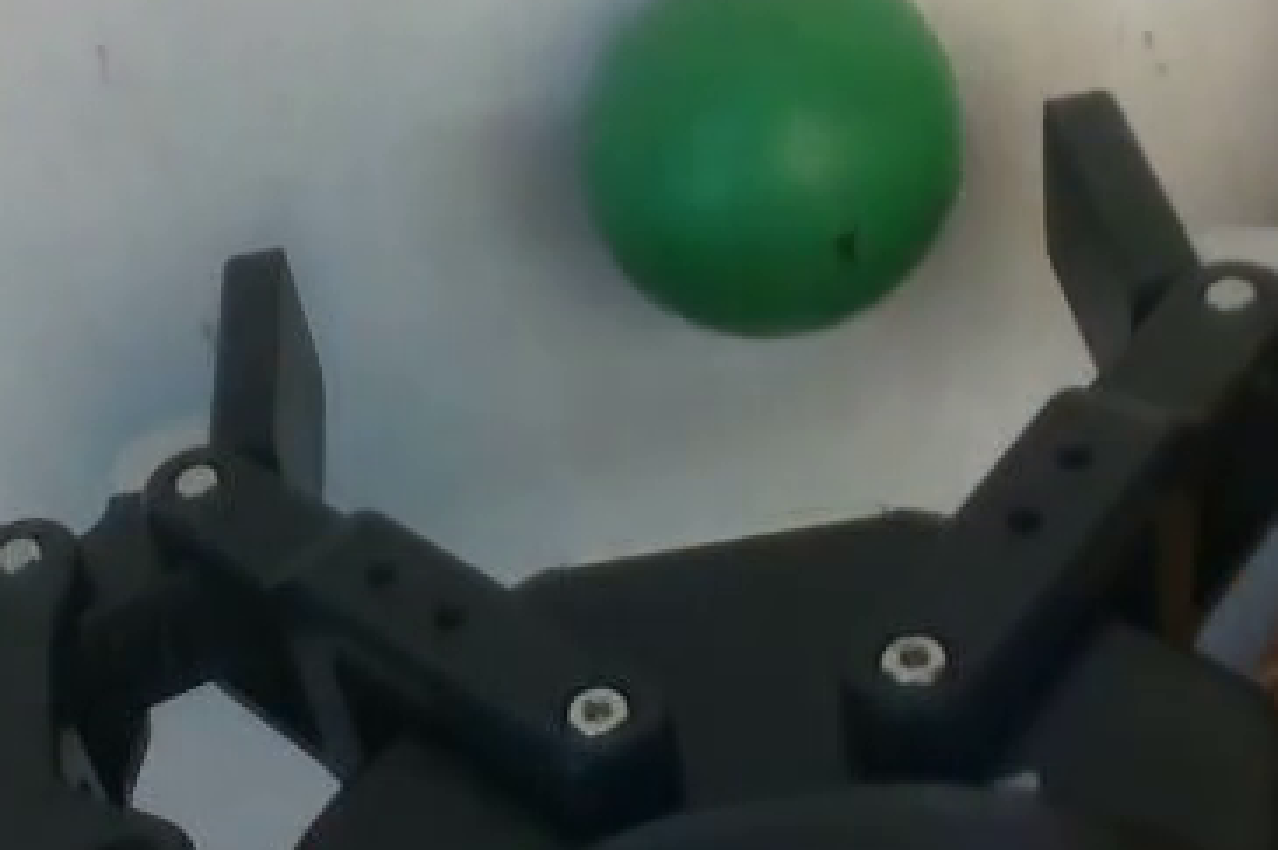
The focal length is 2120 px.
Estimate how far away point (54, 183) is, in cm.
27.6
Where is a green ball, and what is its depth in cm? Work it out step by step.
Position in the image: (775, 141)
Opposite edges: (611, 249), (934, 34)
Span in the image = sqrt((934 - 611)**2 + (249 - 34)**2) = 388 px
Real span ~ 4.2 cm
Depth = focal length * real span / span in the image = 2120 * 4.2 / 388 = 22.9 cm
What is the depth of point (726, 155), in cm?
22.9
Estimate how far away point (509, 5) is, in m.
0.26
